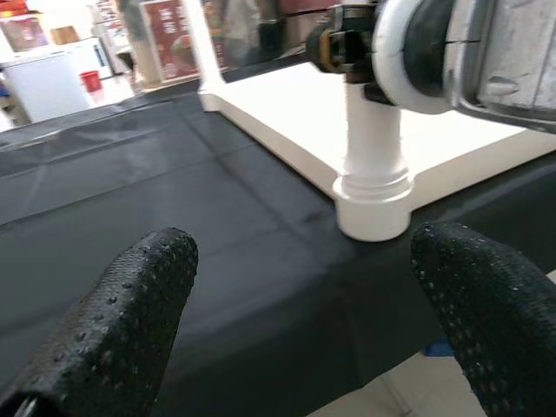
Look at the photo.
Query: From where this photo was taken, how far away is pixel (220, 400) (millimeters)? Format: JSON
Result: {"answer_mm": 190}
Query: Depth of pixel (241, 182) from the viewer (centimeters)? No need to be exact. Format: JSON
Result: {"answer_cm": 34}
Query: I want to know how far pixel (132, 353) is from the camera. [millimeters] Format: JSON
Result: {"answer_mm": 63}
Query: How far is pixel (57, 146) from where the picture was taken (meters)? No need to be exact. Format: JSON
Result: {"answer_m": 0.54}
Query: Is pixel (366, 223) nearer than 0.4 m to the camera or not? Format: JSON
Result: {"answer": true}
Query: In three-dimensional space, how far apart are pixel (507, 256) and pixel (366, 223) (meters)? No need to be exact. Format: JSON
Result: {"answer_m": 0.15}
